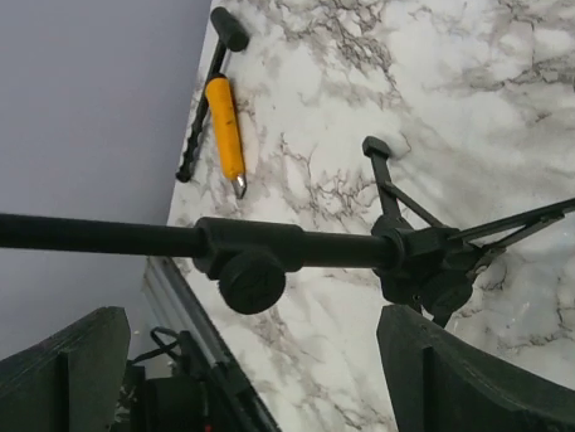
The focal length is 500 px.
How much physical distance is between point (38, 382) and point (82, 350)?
0.02 metres

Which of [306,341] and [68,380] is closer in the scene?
[68,380]

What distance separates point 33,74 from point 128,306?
36.1 centimetres

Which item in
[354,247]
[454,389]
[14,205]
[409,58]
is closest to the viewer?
[454,389]

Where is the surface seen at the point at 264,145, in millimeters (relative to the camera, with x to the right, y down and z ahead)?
(-21, -65, 466)

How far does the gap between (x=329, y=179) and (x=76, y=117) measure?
0.40 m

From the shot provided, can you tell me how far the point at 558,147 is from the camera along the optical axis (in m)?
0.23

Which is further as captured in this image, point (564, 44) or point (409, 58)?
point (409, 58)

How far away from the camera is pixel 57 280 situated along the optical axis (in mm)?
695

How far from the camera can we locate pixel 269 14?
0.48 metres

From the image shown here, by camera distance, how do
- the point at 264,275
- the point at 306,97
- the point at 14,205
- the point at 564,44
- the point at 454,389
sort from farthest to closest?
the point at 14,205
the point at 306,97
the point at 564,44
the point at 264,275
the point at 454,389

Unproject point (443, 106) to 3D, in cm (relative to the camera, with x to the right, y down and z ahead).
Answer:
(8.9, -6.2, 28.8)

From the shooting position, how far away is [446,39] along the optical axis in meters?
0.29

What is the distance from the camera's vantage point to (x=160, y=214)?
72.3 cm

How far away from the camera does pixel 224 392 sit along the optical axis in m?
0.50

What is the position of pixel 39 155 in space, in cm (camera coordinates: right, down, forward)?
(-31.5, -7.7, 62.3)

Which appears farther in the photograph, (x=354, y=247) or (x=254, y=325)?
(x=254, y=325)

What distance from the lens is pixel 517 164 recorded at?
24.5 cm

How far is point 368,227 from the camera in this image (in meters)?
0.33

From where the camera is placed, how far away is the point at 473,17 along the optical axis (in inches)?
10.89

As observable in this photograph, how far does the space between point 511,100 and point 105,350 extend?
0.22 meters

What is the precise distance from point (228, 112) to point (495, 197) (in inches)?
12.61

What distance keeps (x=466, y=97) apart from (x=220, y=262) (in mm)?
183
